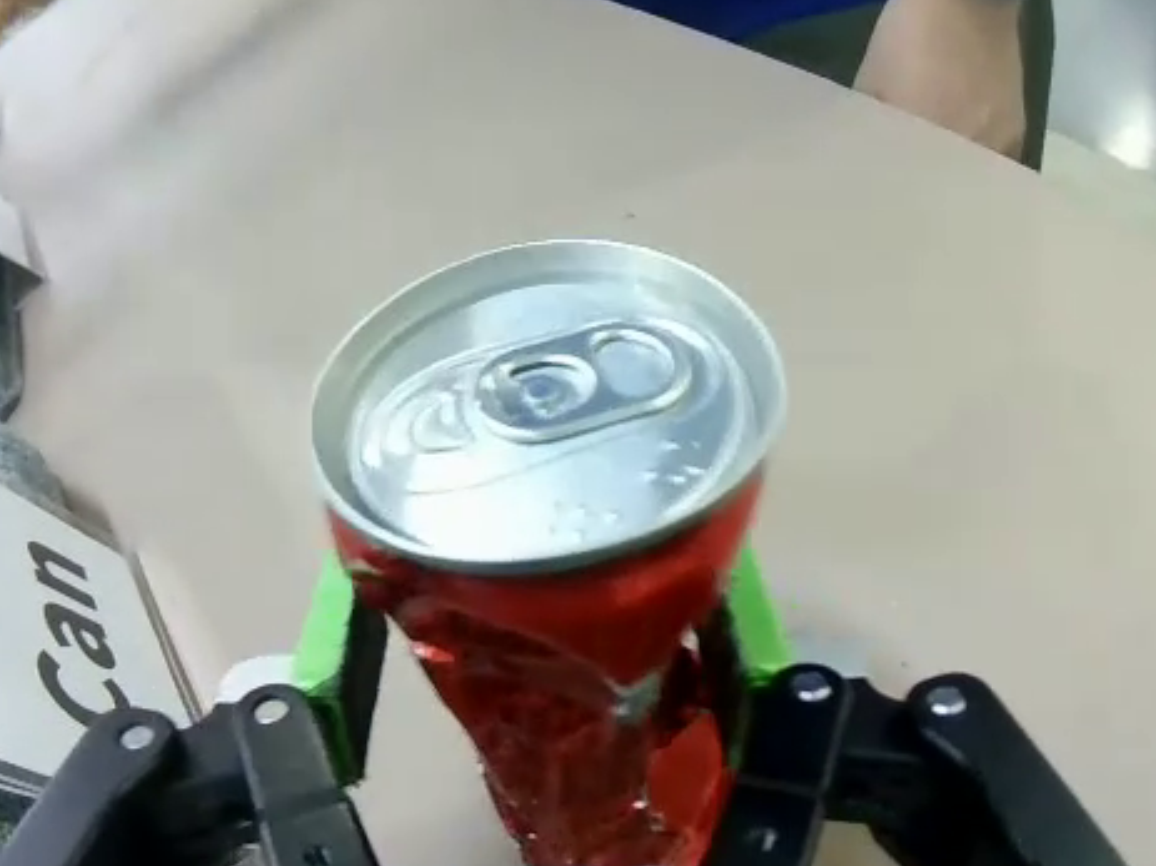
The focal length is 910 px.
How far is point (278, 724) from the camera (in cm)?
9.5
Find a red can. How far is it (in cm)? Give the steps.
Pixel: (548, 423)
Edges: (332, 522), (724, 581)
Span in pixels = √((724 − 332)² + (581 − 522)²) = 396 px
Actual span ≈ 4.0 cm
Depth = focal length × actual span / span in pixels = 910 × 4.0 / 396 = 9.2 cm
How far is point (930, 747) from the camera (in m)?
0.085
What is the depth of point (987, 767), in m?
0.079
